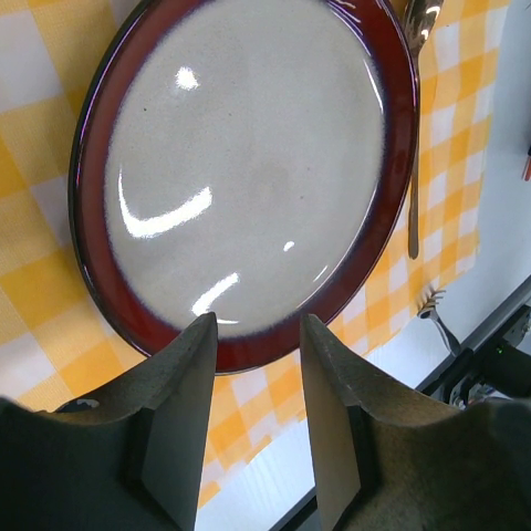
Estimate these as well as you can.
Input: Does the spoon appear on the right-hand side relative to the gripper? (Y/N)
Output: Y
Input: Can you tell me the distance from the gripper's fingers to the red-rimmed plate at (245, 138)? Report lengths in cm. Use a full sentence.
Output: The red-rimmed plate is located 9.4 centimeters from the end effector's fingertips.
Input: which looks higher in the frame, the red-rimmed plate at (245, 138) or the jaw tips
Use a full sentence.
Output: The red-rimmed plate at (245, 138) is higher in the frame.
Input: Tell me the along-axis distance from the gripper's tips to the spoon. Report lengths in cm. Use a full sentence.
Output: The approach-axis offset between the TCP and the spoon is 17.5 centimeters.
